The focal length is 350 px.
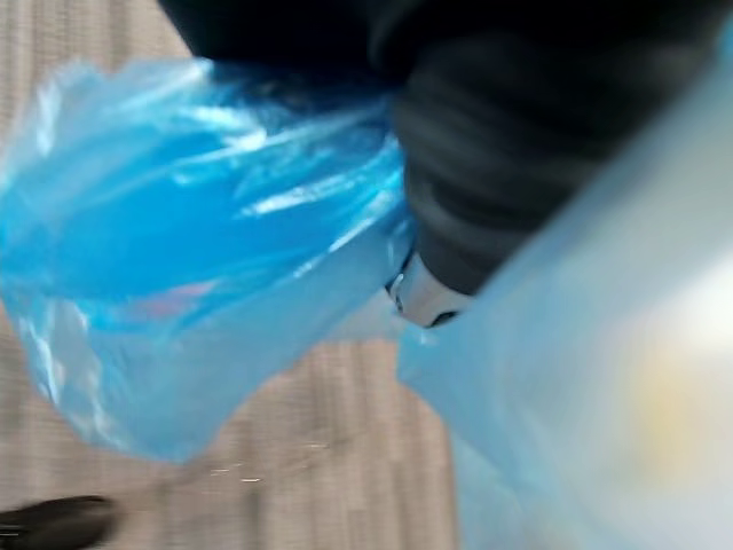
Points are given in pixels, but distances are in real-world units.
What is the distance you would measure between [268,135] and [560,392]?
0.423 feet

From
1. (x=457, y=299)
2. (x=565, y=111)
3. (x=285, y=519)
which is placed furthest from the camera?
(x=285, y=519)

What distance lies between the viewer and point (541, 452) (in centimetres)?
13.8

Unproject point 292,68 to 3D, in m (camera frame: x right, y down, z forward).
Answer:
(-0.018, -0.046, 0.074)

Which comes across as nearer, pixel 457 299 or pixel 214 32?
pixel 214 32

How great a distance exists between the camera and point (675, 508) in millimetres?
139

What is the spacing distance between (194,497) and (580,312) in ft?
1.914

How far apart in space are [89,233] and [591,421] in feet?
0.548

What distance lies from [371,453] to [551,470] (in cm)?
66.8

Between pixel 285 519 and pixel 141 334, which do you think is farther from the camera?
pixel 285 519

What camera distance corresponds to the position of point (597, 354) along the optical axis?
0.431 feet

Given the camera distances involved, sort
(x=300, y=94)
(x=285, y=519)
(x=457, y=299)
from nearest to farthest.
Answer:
(x=300, y=94) < (x=457, y=299) < (x=285, y=519)

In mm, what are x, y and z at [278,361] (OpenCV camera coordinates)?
(-33, 26, 116)

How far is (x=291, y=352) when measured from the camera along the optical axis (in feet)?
0.377

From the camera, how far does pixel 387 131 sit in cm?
7.9

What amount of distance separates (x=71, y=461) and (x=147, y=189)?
51.4cm

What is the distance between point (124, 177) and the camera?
0.253ft

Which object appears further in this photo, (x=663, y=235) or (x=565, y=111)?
(x=663, y=235)

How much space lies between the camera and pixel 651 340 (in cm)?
13.1

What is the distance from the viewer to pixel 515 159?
62 mm

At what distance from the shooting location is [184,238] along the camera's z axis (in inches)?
3.14

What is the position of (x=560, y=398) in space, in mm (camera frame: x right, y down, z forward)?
(68, 43, 130)

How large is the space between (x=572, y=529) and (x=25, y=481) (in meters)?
0.544
